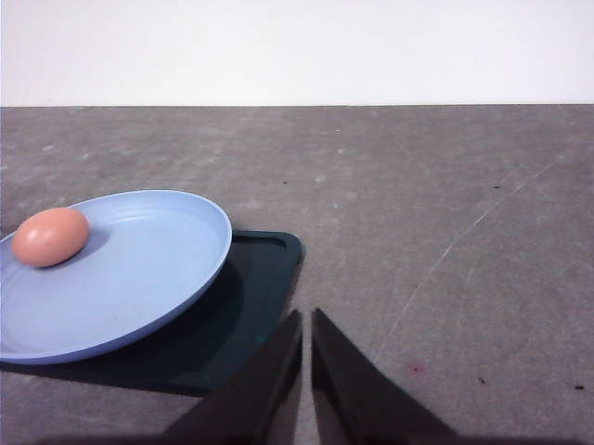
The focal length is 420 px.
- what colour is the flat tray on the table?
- it's black, or a very dark grey.
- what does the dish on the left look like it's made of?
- probably smooth plastic
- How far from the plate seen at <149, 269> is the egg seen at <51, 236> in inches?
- approx 3.1 inches
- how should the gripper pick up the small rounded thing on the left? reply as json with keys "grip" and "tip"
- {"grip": "gentle, around its sides", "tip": "close slowly since it could roll or crack"}
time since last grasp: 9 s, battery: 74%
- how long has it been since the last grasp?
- 9 seconds
